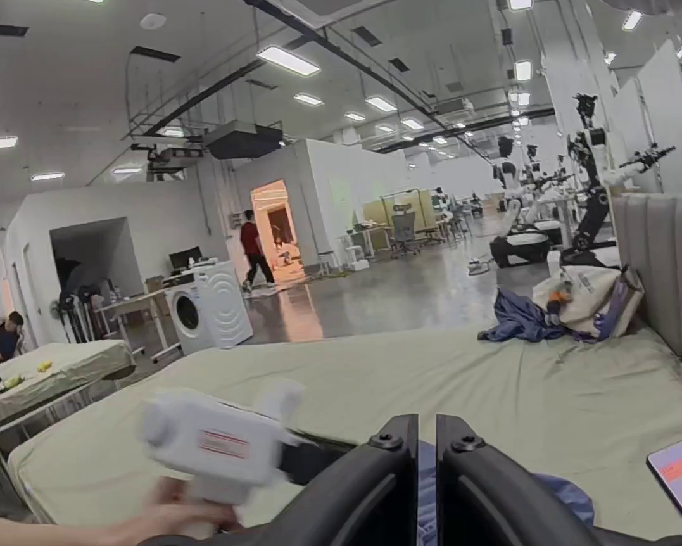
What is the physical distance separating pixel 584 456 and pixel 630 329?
0.492 m

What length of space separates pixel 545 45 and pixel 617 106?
283.3 cm

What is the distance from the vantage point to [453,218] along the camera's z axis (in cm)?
697.1

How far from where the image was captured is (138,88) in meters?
6.523

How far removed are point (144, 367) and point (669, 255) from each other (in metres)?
4.377

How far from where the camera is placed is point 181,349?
4050mm

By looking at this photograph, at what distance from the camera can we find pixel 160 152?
733.5cm

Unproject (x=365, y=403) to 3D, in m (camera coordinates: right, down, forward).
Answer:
(0.051, 0.314, 0.837)

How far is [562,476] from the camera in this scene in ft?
1.308

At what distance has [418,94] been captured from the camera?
25.224ft

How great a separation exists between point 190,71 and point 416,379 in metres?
8.299

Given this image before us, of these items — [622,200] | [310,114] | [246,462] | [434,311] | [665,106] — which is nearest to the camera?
[246,462]

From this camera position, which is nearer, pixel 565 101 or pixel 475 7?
pixel 565 101

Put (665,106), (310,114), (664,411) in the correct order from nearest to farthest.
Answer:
1. (664,411)
2. (665,106)
3. (310,114)

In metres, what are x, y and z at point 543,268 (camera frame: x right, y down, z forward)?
(2.156, -0.044, 3.448)

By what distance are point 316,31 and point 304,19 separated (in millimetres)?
1195

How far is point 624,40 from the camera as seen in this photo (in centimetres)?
475.2

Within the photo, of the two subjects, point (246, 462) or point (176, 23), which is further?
point (176, 23)

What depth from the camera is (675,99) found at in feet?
5.149

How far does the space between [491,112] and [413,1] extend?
299.4 centimetres

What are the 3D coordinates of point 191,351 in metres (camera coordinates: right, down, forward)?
(-1.605, 0.809, 3.611)

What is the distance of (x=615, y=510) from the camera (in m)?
0.295

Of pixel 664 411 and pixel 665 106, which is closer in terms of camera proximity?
pixel 664 411
